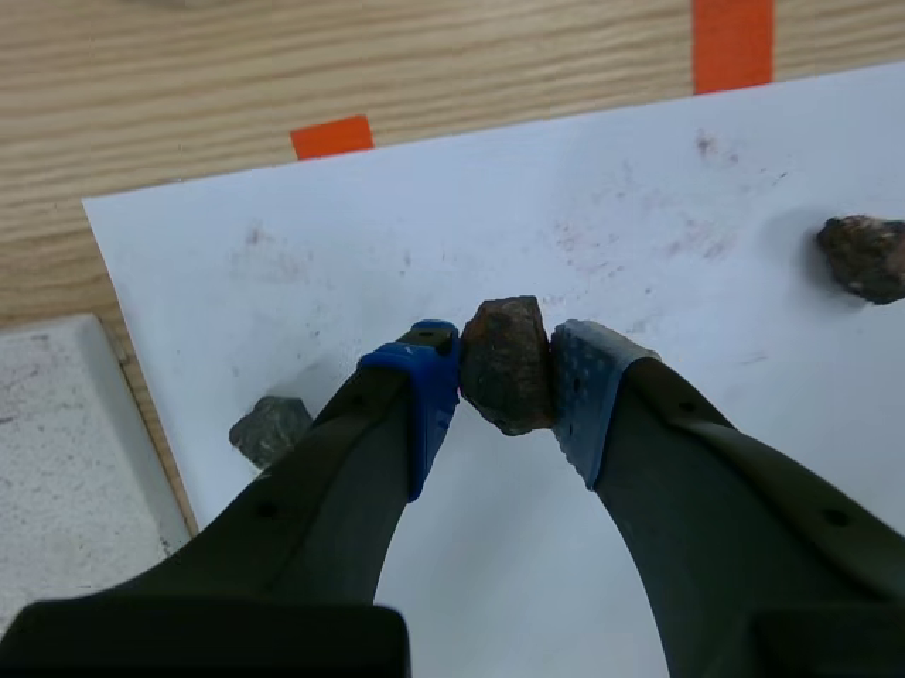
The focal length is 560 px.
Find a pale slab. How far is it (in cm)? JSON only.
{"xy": [69, 468], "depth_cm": 15.7}
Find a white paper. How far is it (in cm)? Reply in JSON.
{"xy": [622, 184], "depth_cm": 14.8}
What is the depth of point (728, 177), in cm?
14.8
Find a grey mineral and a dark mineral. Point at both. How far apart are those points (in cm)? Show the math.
Grey mineral: pixel (270, 427), depth ~ 14.9 cm
Dark mineral: pixel (863, 259), depth ~ 14.0 cm
Offset across the image ~ 16.0 cm
Depth offset = 14.9 - 14.0 = 0.9 cm
Straight-line distance = sqrt(offset across the image**2 + depth offset**2) = sqrt(16.0**2 + 0.9**2) = 16.0 cm
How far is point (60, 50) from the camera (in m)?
0.135
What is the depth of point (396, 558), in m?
0.185
